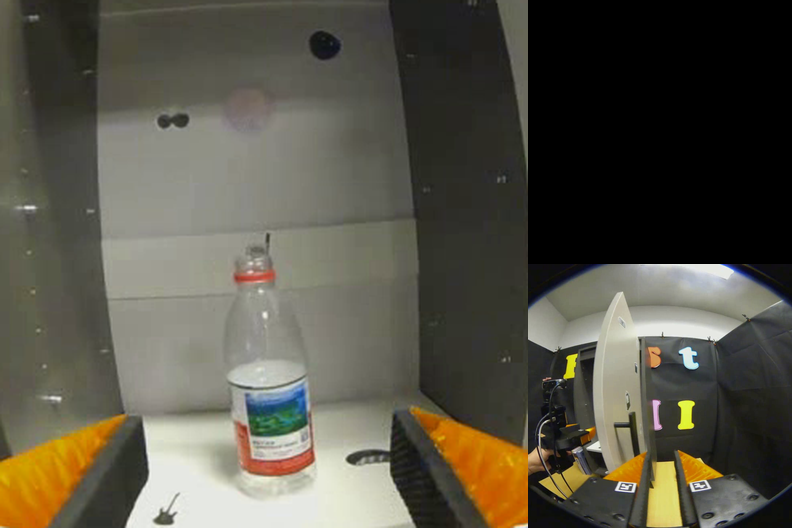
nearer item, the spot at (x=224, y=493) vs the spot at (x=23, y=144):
The spot at (x=23, y=144)
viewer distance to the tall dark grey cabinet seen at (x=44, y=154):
14.7 inches
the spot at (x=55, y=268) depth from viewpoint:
15.6 inches
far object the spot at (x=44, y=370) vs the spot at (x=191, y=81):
The spot at (x=191, y=81)
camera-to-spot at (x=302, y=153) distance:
21.3 inches
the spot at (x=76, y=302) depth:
17.3 inches
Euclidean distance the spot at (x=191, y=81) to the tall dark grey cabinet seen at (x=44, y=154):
8.8 inches
